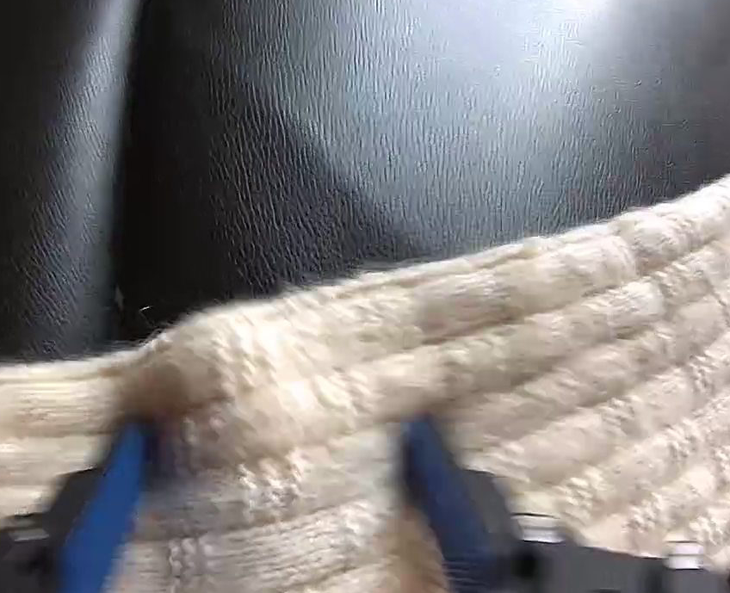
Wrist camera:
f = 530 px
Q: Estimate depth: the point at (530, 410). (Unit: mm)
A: around 127 mm
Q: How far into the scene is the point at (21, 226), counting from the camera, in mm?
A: around 138 mm
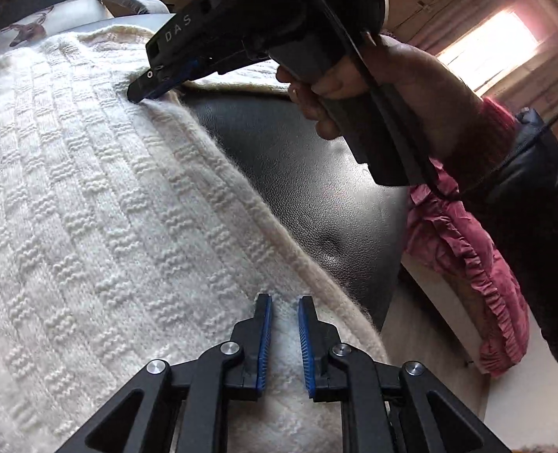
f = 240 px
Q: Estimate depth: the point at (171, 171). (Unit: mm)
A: around 132 mm
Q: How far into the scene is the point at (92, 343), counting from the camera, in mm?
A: around 71 mm
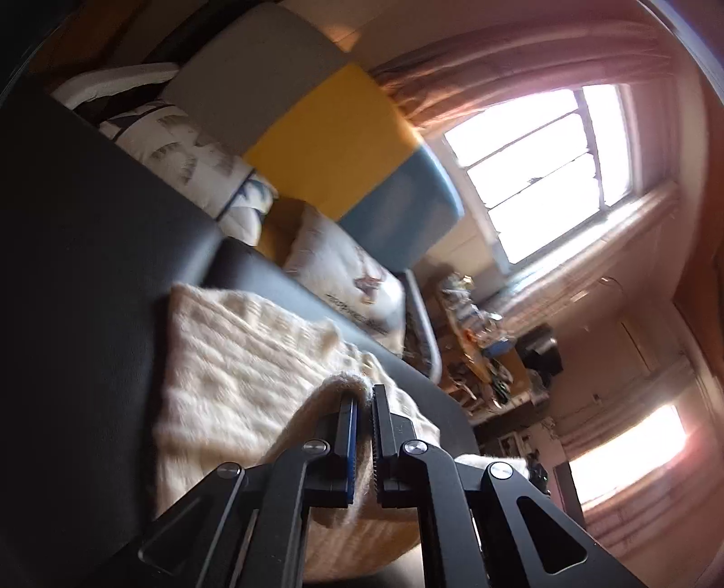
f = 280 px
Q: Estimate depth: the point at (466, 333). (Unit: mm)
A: around 1471 mm
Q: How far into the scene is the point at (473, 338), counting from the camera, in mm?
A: around 1517 mm
